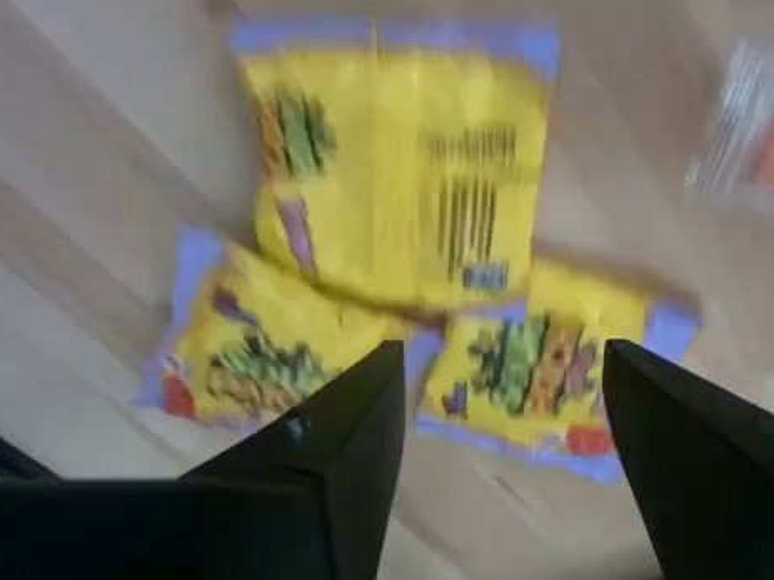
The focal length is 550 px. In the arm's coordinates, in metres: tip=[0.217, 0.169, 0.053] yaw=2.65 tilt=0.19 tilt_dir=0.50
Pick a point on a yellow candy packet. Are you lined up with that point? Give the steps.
Yellow candy packet: pixel (401, 105)
Going straight down, the gripper lands at: (524, 256)
Gap right in the picture ≈ -0.032 m
Gap up in the picture ≈ 0.042 m
Picture right, in the arm's axes = (cos(yaw), sin(yaw)) = (cos(2.65), sin(2.65)) = (-0.882, 0.472)
Picture up, in the arm's axes = (-sin(yaw), cos(yaw)) = (-0.472, -0.882)
Move = gap right × picture right + gap up × picture up = -0.032 × (-0.882, 0.472) + 0.042 × (-0.472, -0.882) = (0.008, -0.052) m
Goal = tip + move = (0.217, 0.169) + (0.008, -0.052) = (0.225, 0.117) m
Distance to move = √(0.008² + (-0.052)²) = 0.053 m
Lined up (within 0.02 m)? 0.053 ≥ 0.02, so no
